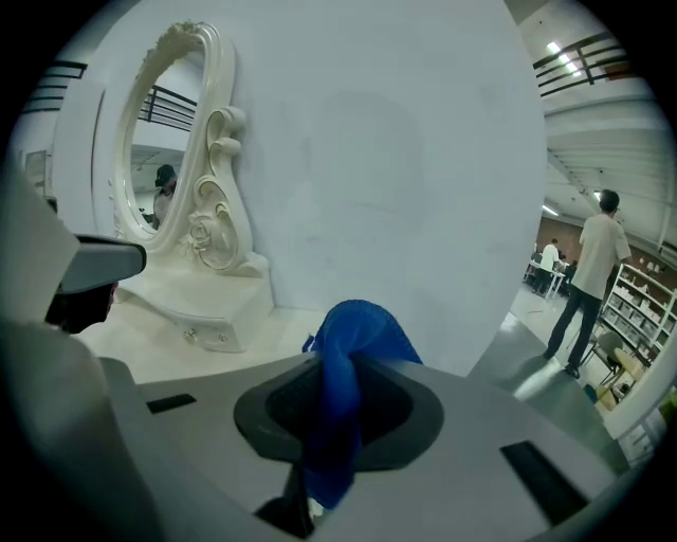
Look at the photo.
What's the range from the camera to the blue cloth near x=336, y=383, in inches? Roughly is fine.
3
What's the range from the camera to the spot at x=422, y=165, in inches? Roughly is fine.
9
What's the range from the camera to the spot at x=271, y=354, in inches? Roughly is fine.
10
